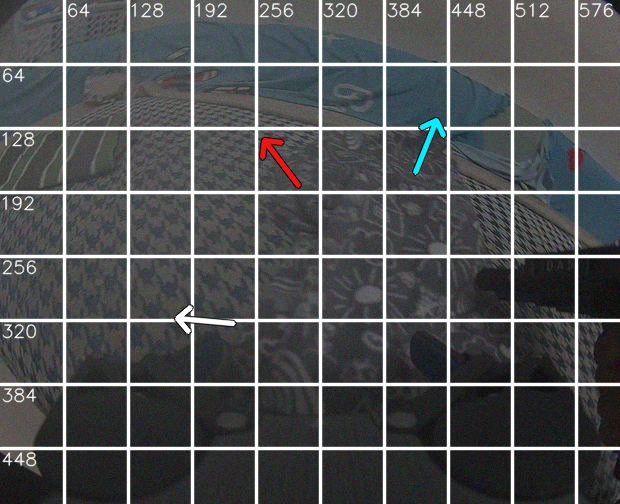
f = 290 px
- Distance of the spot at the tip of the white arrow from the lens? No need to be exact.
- 7 inches
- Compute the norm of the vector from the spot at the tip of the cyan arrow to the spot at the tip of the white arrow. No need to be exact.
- 20 inches
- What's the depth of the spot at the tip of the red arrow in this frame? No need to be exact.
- 15 inches
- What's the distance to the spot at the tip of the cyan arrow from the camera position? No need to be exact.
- 17 inches
